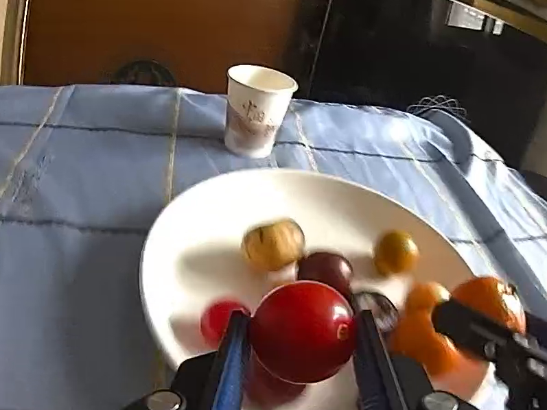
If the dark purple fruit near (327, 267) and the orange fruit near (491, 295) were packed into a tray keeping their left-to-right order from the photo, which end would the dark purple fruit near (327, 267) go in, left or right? Left.
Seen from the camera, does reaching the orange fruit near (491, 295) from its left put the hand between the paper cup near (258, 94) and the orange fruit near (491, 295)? Yes.
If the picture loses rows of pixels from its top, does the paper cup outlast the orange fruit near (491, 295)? No.
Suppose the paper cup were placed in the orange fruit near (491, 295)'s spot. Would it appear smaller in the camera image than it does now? No.
